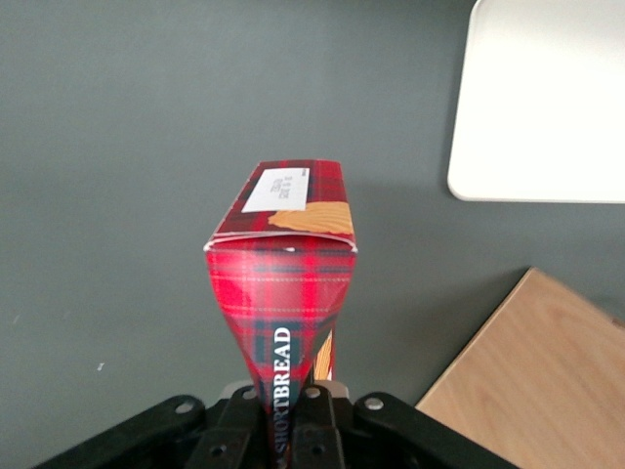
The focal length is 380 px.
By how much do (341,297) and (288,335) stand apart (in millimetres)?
18

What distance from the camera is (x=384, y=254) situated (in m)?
0.577

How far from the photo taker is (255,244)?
0.097 meters

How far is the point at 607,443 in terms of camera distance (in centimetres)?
38.4

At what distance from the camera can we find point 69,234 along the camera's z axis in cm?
55.3

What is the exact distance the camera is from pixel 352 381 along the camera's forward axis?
2.169 feet

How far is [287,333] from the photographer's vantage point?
10.4 centimetres

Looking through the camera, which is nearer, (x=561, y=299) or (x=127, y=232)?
(x=561, y=299)

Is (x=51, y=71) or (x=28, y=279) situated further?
(x=28, y=279)

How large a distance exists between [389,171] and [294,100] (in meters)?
0.161

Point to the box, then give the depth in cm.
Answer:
[284, 293], 10.0 cm

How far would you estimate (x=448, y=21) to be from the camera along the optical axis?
46.8 centimetres

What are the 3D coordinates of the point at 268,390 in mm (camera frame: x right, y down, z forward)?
(-14, 44, 111)

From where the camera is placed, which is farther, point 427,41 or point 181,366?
point 181,366

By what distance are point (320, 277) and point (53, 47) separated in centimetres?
55.0

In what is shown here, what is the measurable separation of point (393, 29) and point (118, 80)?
0.354 metres

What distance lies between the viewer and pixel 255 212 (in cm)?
11.3

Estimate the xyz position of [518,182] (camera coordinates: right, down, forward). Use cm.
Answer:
(28.9, -8.2, 53.7)
